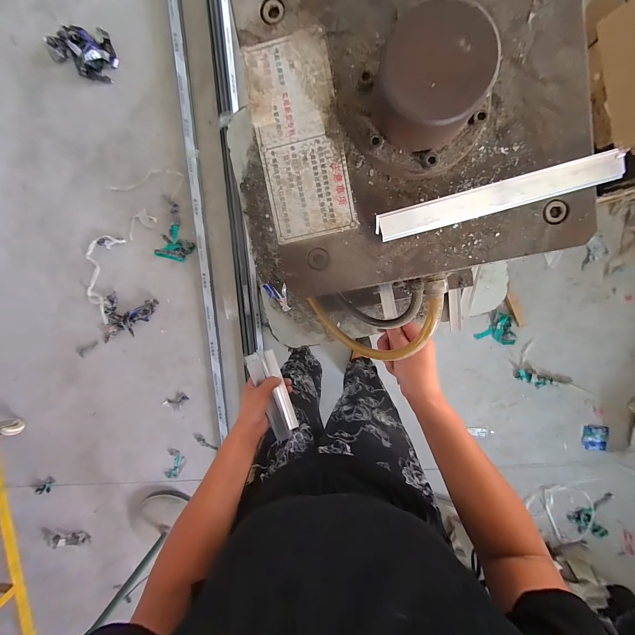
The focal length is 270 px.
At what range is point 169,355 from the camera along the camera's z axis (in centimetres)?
144.6

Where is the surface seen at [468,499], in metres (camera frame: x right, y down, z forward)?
(0.192, 0.231, 0.343)

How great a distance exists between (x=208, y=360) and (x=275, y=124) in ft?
4.562

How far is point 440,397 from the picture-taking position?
354 mm

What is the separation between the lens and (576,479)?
4.509 ft

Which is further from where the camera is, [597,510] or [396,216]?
[597,510]

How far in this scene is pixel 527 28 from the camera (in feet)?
0.575

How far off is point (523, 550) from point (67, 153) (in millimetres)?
2054

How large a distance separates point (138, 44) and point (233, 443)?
1.783 meters

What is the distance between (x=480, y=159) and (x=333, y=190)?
0.103 meters

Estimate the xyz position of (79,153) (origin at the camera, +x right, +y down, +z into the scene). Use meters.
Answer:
(-1.143, -0.790, 1.297)

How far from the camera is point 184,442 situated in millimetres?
1525

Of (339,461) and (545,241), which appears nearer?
(545,241)

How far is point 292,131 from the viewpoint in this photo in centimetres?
19.3

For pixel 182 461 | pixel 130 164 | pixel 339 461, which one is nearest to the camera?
pixel 339 461

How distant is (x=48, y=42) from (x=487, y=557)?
7.367ft

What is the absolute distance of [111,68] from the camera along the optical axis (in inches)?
48.56

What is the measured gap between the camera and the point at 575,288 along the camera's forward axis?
1284mm

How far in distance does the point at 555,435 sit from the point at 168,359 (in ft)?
6.709

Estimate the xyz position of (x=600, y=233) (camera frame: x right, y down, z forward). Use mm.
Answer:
(1333, -398, 1272)

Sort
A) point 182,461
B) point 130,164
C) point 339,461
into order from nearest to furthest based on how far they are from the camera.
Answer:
point 339,461, point 130,164, point 182,461

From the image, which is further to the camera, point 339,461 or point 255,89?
point 339,461

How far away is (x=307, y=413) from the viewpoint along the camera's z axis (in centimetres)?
68.3
